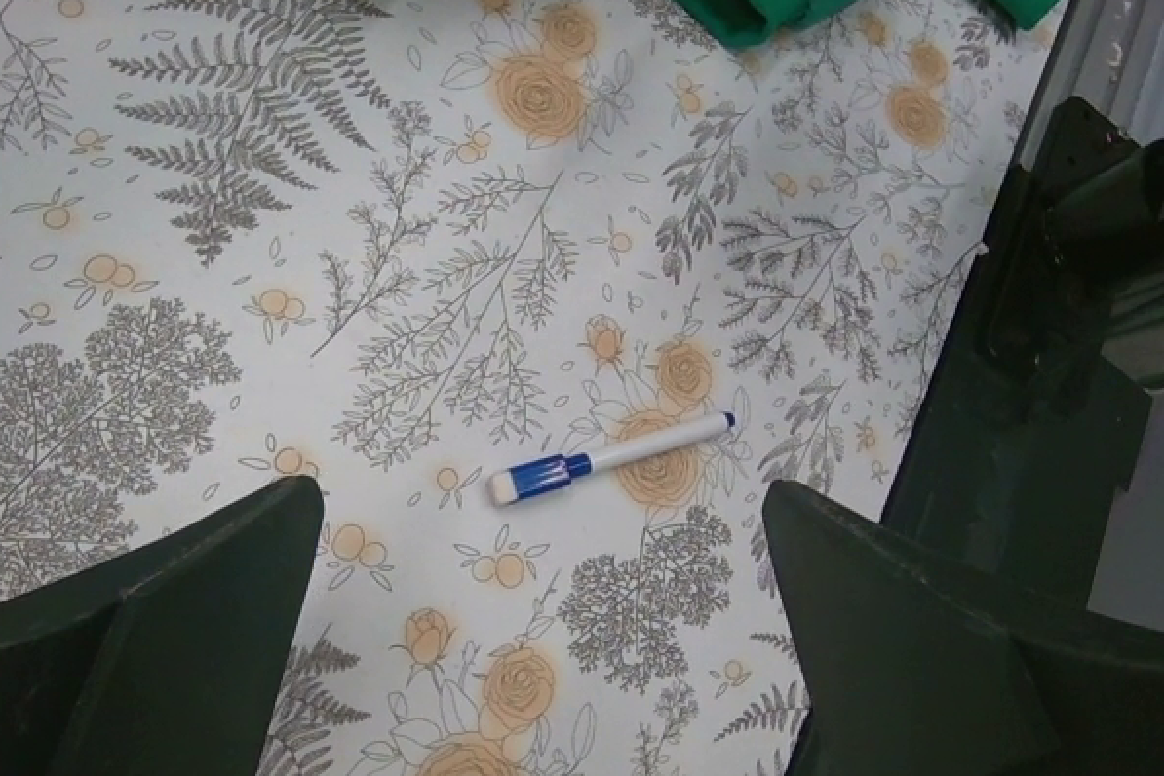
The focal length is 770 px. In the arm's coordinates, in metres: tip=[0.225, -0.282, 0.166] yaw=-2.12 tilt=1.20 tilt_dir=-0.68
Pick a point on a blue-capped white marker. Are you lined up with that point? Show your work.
Blue-capped white marker: pixel (544, 474)
Spot straight below the gripper: (419, 561)
Error right in the picture ≈ 0.044 m
Error up in the picture ≈ 0.033 m
Picture right, in the arm's axes = (cos(yaw), sin(yaw)) = (cos(-2.12), sin(-2.12)) = (-0.522, -0.853)
Picture up, in the arm's axes = (-sin(yaw), cos(yaw)) = (0.853, -0.522)
Move = error right × picture right + error up × picture up = 0.044 × (-0.522, -0.853) + 0.033 × (0.853, -0.522) = (0.005, -0.055) m
Goal = tip + move = (0.225, -0.282) + (0.005, -0.055) = (0.230, -0.337) m
Distance to move = √(0.005² + (-0.055)²) = 0.055 m
Lined up (within 0.02 m)? 0.055 ≥ 0.02, so no
